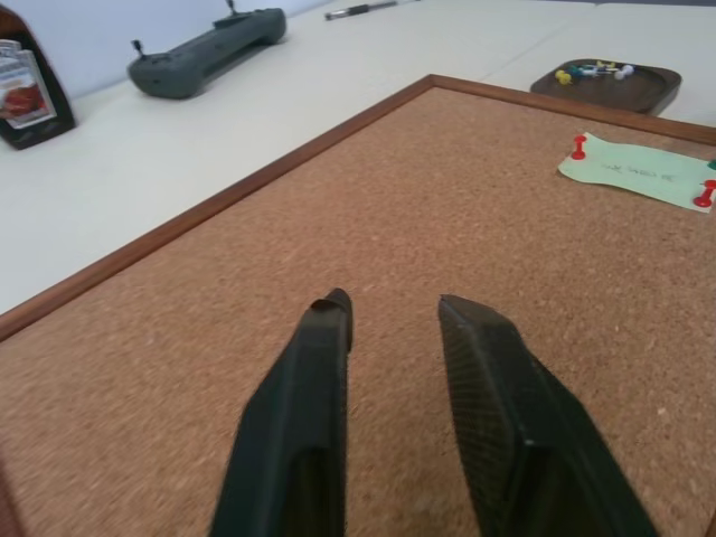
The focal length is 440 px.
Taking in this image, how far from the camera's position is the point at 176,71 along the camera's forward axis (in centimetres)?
44.3

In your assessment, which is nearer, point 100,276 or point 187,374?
point 187,374

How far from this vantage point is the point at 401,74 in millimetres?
424

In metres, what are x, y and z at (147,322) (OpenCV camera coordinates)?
(-0.098, 0.024, 0.203)

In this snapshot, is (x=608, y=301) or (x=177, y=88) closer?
(x=608, y=301)

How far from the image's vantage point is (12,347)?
204mm

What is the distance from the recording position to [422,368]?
0.164 m

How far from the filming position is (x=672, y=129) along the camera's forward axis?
0.261m

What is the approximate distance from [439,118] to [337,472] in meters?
0.299

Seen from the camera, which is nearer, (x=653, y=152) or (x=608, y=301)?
(x=608, y=301)

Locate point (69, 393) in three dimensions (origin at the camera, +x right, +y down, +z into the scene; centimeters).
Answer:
(-11.9, 5.0, 17.9)

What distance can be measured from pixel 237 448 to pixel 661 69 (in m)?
0.406

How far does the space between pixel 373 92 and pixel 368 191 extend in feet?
0.603

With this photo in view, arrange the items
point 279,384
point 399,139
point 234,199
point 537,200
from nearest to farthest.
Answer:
point 279,384 → point 537,200 → point 234,199 → point 399,139

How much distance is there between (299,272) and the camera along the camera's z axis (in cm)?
21.4

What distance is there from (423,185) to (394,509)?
0.176 metres

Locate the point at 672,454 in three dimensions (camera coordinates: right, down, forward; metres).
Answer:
(0.094, 0.055, 0.130)

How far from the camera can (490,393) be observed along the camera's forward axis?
0.067 m

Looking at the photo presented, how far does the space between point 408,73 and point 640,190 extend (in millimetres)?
270

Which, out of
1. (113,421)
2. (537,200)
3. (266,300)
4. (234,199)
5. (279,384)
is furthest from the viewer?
(234,199)

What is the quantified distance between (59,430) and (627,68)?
422 mm

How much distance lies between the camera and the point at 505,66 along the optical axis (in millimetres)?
409

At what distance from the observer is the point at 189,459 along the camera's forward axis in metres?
0.150
